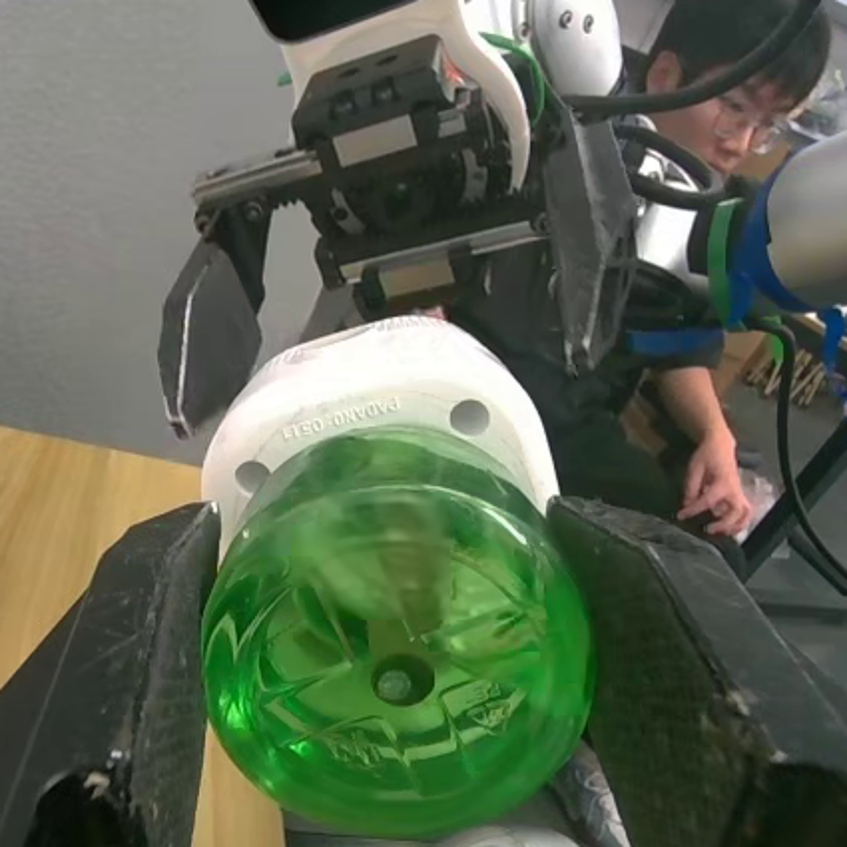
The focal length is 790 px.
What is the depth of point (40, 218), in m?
0.658
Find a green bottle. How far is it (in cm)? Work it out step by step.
Location: (399, 650)
Edge pixels: (398, 429), (398, 836)
Span in pixels = 836 - 429 = 407 px
Real span ~ 4.6 cm
Distance from the camera = focal length * real span / span in pixels = 790 * 4.6 / 407 = 8.9 cm
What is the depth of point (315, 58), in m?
0.176
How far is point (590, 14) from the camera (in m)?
0.283
